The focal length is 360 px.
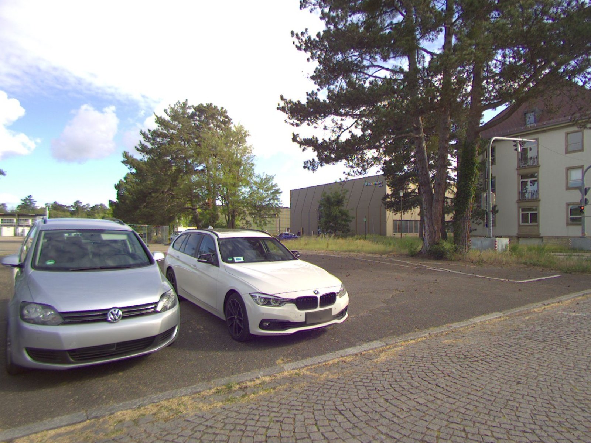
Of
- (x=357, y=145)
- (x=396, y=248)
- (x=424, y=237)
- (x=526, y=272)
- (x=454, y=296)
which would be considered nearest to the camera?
(x=454, y=296)

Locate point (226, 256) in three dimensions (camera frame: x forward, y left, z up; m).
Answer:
(5.84, 1.11, -0.54)

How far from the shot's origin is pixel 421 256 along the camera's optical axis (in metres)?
16.7

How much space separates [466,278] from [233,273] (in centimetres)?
792

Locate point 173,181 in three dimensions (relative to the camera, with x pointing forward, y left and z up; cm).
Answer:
(4756, 1602, 500)

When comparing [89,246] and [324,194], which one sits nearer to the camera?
[89,246]

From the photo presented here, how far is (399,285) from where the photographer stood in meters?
9.19

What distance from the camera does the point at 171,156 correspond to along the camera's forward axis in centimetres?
5095

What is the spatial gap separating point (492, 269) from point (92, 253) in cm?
1220

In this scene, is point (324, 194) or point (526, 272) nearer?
point (526, 272)

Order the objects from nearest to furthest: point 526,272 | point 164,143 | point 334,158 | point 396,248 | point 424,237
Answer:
point 526,272 < point 334,158 < point 424,237 < point 396,248 < point 164,143

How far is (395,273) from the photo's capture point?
11307mm

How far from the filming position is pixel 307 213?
241 feet

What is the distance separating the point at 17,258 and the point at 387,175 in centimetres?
4641

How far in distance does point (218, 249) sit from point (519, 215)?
45.2 metres

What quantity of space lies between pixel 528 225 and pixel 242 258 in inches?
1689

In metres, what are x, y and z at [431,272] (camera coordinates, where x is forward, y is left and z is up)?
(11.51, -4.31, -1.55)

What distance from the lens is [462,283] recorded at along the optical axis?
973 centimetres

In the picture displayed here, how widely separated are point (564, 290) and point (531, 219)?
118 ft

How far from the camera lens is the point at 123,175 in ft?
235

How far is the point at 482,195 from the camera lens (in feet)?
66.4

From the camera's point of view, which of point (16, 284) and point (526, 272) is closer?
point (16, 284)

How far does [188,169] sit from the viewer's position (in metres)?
47.2
